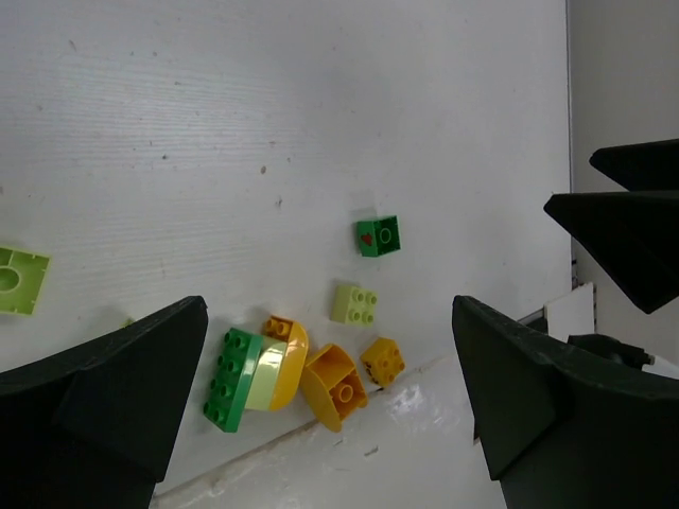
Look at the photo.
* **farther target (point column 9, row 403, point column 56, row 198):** point column 56, row 198
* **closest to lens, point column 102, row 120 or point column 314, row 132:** point column 102, row 120
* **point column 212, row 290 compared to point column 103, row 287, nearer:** point column 103, row 287
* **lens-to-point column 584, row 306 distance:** 72.2 centimeters
